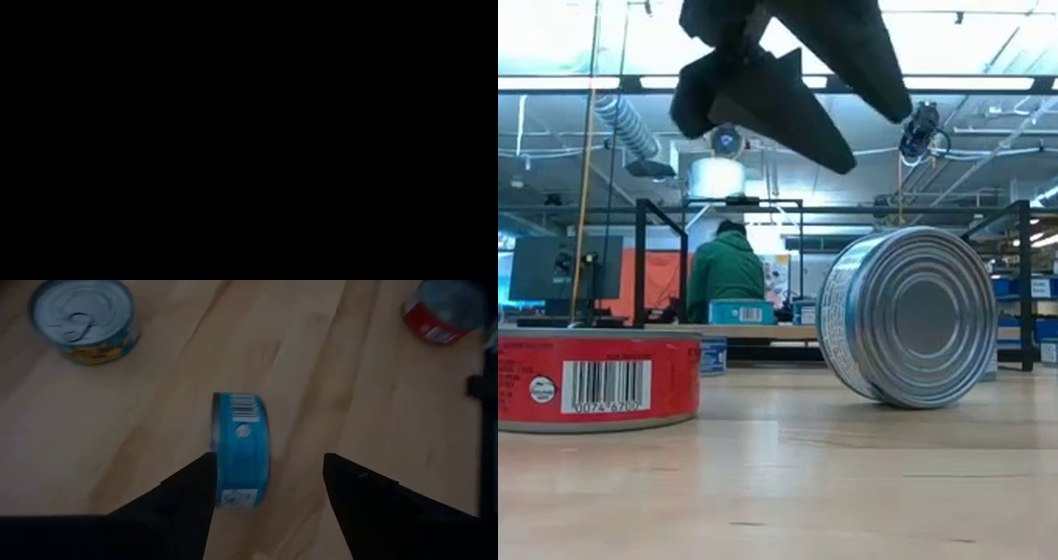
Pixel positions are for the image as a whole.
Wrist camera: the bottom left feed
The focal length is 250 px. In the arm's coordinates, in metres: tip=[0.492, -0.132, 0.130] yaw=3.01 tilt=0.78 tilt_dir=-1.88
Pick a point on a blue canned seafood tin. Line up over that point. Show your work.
Blue canned seafood tin: at (241, 447)
Where the gripper would land: (253, 485)
Gap right in the image ≈ -0.010 m
Gap up in the image ≈ 0.020 m
Image right, in the arm's axes = (cos(yaw), sin(yaw)) = (cos(3.01), sin(3.01)) = (-0.991, 0.131)
Image up, in the arm's axes = (-sin(yaw), cos(yaw)) = (-0.131, -0.991)
Move = gap right × image right + gap up × image up = -0.010 × (-0.991, 0.131) + 0.020 × (-0.131, -0.991) = (0.007, -0.021) m
Target = tip + move = (0.492, -0.132) + (0.007, -0.021) = (0.499, -0.153) m
Distance to move = √(0.007² + (-0.021)²) = 0.022 m
Lined up before moving (within 0.02 m)? 0.022 ≥ 0.02, so no
